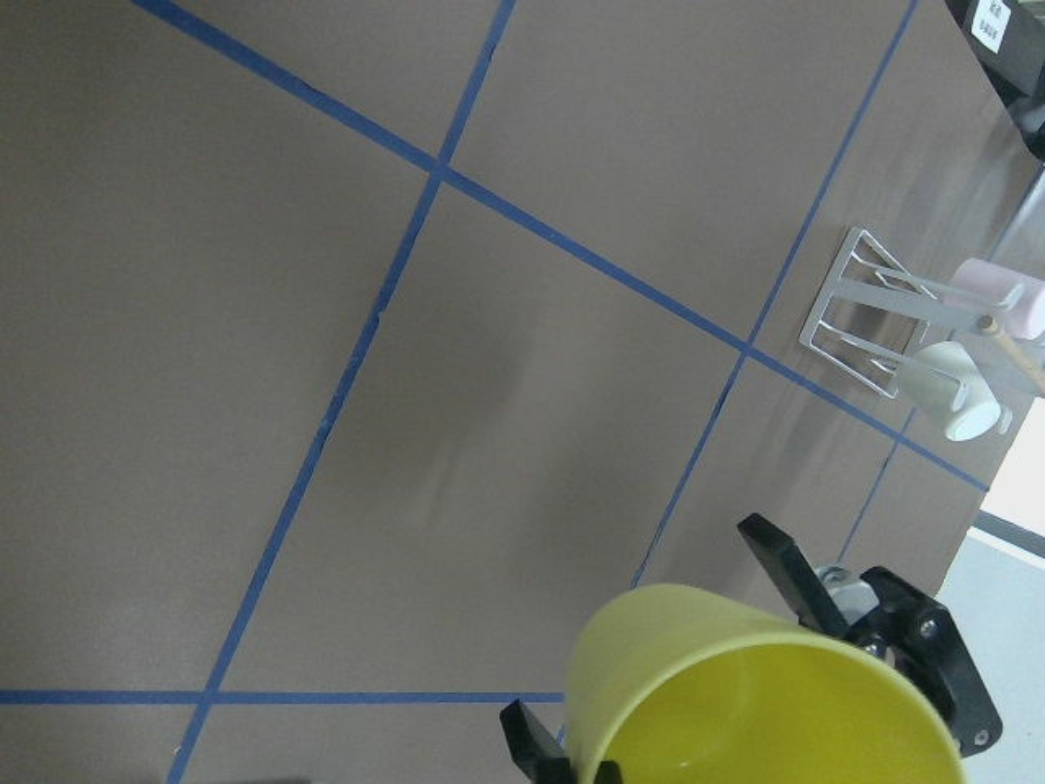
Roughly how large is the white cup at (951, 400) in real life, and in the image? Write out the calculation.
Real span ~ 10.3 cm
Edges: (920, 349), (974, 437)
Apparent span = sqrt((974 - 920)**2 + (437 - 349)**2) = 103 px
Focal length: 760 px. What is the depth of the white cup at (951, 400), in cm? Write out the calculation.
Distance = focal length * real span / apparent span = 760 * 10.3 / 103 = 76.0 cm
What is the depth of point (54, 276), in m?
0.391
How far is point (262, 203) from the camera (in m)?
0.439
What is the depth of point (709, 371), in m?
0.733
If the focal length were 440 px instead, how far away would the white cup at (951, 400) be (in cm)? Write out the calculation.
Distance = focal length * real span / apparent span = 440 * 10.3 / 103 = 44.0 cm
